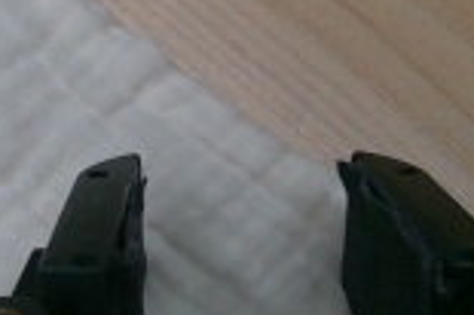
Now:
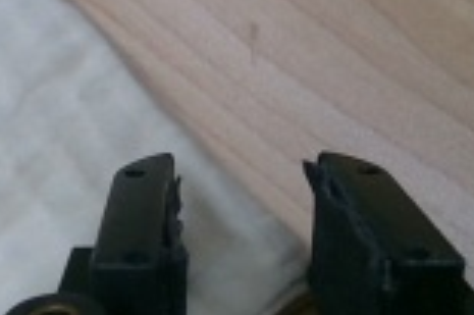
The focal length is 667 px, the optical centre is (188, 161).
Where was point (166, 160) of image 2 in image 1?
on the gripper
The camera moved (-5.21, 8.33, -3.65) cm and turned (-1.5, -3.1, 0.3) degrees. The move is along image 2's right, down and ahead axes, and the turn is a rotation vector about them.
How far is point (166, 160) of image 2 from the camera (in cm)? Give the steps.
Same point in image 1: it moves with the camera, so can't triangulate
Depth by eye: about 9.3 cm
